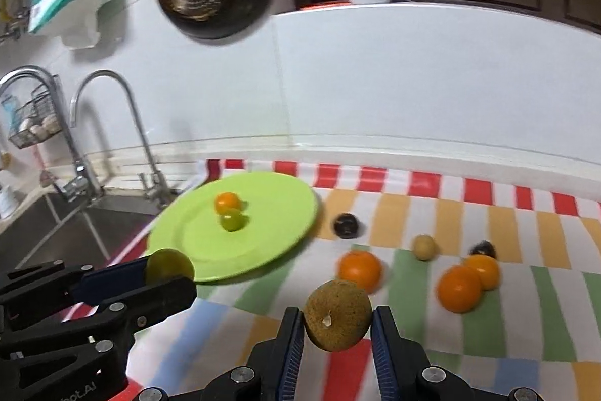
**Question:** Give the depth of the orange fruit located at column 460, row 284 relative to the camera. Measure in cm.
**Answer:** Depth: 23.4 cm.

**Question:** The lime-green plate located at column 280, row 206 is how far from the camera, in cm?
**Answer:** Somewhere near 39.1 cm.

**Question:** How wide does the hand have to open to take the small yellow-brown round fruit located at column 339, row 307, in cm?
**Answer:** Around 2.5 cm across.

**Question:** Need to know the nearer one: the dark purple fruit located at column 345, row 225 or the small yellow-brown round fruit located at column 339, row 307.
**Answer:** I'd say the small yellow-brown round fruit.

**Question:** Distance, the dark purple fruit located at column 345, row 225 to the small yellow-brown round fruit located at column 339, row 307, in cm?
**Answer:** Roughly 22.4 cm.

